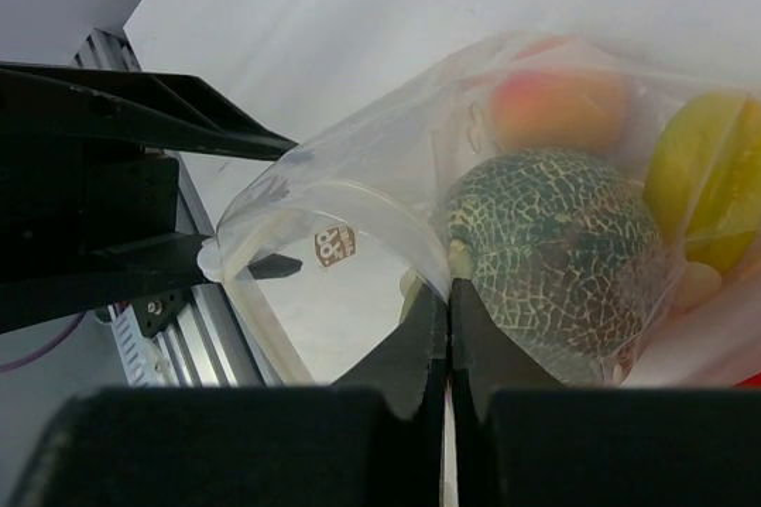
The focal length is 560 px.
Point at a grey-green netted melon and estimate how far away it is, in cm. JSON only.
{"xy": [555, 242], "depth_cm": 22.6}
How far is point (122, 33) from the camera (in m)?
0.708
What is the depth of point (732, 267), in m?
0.291
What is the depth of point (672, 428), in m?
0.032
